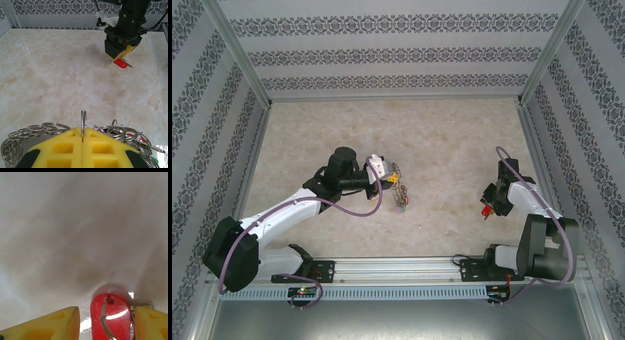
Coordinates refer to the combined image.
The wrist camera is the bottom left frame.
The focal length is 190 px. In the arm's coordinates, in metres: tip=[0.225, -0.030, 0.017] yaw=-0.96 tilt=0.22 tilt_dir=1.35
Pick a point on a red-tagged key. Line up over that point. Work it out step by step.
Red-tagged key: pixel (108, 329)
Where the gripper would land: (109, 307)
Gap right in the picture ≈ -0.001 m
Gap up in the picture ≈ -0.014 m
Picture right, in the arm's axes = (cos(yaw), sin(yaw)) = (cos(-0.96), sin(-0.96)) = (0.574, -0.819)
Picture up, in the arm's axes = (-sin(yaw), cos(yaw)) = (0.819, 0.574)
Move = gap right · picture right + gap up · picture up = -0.001 · (0.574, -0.819) + (-0.014) · (0.819, 0.574) = (-0.012, -0.007) m
Goal = tip + move = (0.225, -0.030) + (-0.012, -0.007) = (0.213, -0.037) m
Length of the move = √((-0.012)² + (-0.007)²) = 0.014 m
Already lined up (within 0.02 m)? 0.014 < 0.02, so yes
